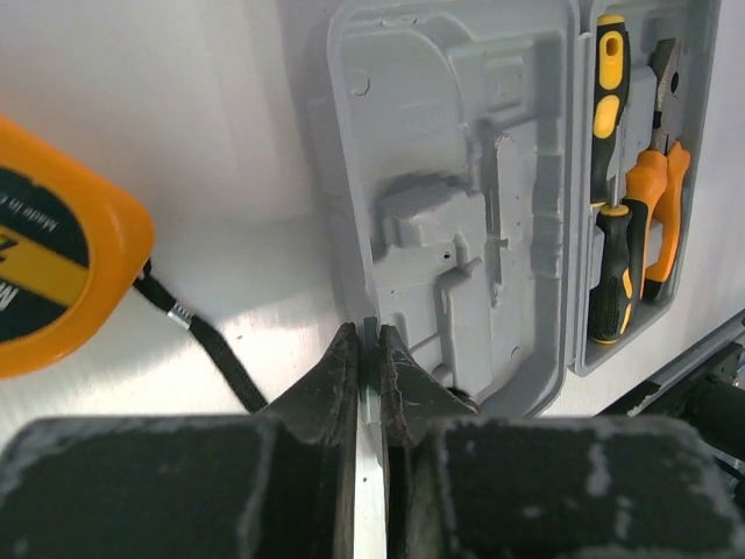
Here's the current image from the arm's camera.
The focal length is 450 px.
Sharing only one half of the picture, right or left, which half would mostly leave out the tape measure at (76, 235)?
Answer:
Right.
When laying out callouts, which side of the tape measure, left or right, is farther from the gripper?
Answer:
Left.
